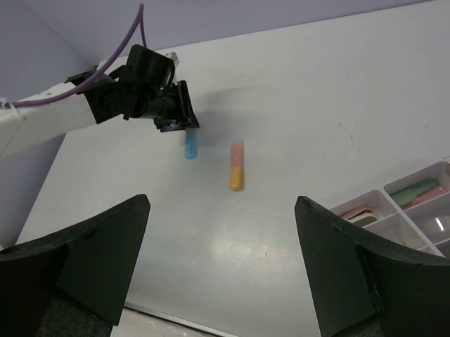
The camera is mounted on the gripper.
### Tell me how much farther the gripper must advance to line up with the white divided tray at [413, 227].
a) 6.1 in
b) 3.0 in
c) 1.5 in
b

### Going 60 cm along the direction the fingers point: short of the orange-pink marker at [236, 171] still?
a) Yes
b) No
b

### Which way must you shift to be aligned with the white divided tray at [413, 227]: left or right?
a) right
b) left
a

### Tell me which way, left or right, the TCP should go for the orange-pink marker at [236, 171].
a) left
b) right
b

